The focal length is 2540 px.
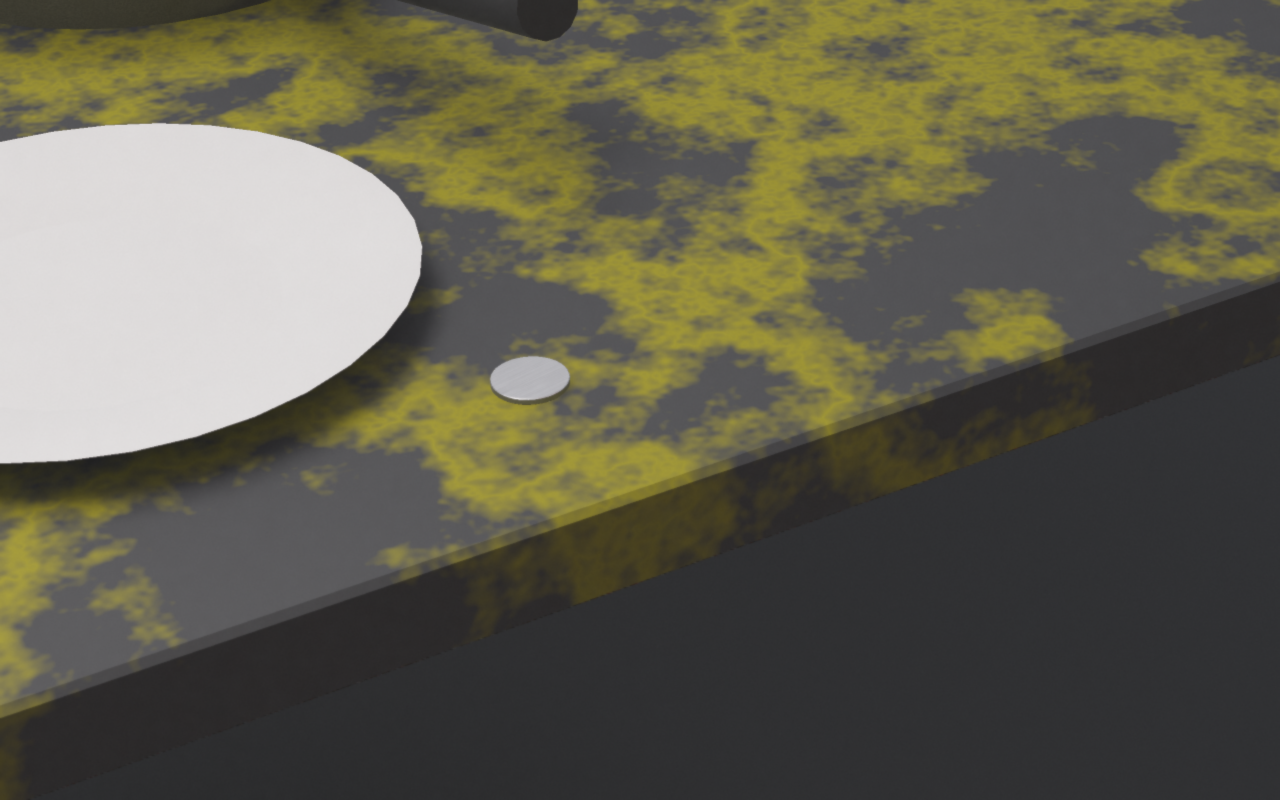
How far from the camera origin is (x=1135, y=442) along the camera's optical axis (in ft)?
7.374

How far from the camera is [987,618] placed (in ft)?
6.702

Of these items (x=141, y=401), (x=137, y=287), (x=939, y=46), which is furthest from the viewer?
(x=939, y=46)

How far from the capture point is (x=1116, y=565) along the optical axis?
2.097 metres

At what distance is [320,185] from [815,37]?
201 millimetres

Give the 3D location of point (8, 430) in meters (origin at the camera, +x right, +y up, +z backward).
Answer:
(-0.165, -0.008, -0.665)

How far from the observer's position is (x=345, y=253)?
739 mm

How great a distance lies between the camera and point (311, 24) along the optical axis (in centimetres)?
90.1

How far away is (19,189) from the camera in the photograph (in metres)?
0.780

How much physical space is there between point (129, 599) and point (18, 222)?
19.3cm

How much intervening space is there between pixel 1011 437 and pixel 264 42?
32.4 centimetres

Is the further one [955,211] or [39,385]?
[955,211]

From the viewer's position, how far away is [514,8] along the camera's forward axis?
747 mm

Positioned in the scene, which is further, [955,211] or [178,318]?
[955,211]

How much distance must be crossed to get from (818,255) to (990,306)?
57mm

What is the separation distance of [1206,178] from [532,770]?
1198 mm

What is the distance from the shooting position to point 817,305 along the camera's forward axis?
0.729 meters

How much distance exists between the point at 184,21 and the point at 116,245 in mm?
169

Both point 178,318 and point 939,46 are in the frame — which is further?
point 939,46

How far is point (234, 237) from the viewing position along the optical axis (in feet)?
2.506

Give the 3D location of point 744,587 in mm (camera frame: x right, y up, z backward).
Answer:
(86, -154, -2086)

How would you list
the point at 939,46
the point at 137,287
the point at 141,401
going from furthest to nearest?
the point at 939,46, the point at 137,287, the point at 141,401

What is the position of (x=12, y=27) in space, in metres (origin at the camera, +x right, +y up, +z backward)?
(-0.224, 0.133, -0.906)
